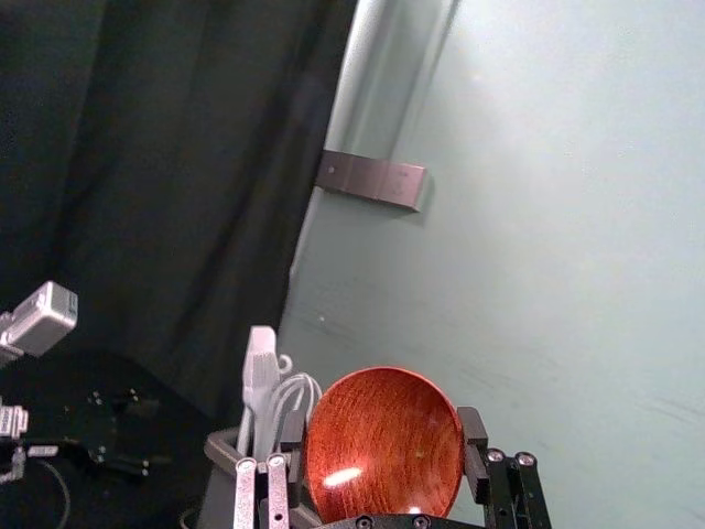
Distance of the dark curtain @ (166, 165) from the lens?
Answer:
~834 mm
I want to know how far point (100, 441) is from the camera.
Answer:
~404 mm
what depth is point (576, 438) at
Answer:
~725 mm
